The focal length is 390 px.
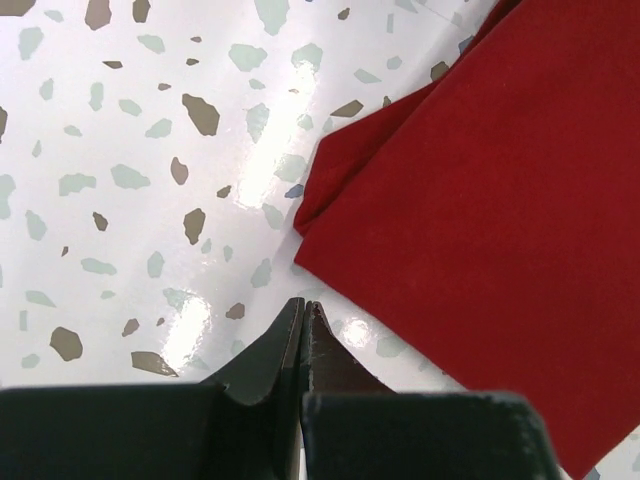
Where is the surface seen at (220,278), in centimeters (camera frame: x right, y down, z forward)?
(-5.8, 1.9, 21.2)

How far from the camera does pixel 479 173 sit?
0.217m

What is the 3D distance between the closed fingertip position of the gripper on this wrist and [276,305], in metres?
0.072

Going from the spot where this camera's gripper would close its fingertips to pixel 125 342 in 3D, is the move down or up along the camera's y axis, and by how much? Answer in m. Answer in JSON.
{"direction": "down", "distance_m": 0.029}

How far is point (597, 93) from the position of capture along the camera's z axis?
219 mm

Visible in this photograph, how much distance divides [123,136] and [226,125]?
5.3 centimetres

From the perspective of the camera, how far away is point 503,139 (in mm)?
216

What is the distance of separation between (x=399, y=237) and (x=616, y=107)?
0.147 meters

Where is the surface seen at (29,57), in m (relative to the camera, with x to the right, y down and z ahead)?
(-0.148, -0.092, 0.192)

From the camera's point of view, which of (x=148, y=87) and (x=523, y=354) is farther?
(x=523, y=354)

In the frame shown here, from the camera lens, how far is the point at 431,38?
21.9 centimetres

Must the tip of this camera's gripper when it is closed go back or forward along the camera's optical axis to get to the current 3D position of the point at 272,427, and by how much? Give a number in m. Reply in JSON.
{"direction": "back", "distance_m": 0.095}

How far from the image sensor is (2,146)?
193 mm

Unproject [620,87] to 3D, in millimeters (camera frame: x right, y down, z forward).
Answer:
(167, -89, 219)

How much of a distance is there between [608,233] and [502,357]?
96 mm

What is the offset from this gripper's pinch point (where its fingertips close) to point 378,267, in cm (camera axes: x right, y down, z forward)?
(3.7, -1.1, 6.8)

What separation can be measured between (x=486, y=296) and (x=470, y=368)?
4.4 centimetres

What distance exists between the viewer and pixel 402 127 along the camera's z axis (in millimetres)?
207

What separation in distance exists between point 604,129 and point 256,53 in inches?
7.93

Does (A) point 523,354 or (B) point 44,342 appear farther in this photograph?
(A) point 523,354

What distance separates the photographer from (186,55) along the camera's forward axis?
0.662ft

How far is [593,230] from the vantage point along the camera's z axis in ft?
0.745

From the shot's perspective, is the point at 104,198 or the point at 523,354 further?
the point at 523,354

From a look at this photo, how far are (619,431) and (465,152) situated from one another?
194 millimetres

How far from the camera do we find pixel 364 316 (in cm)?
22.5
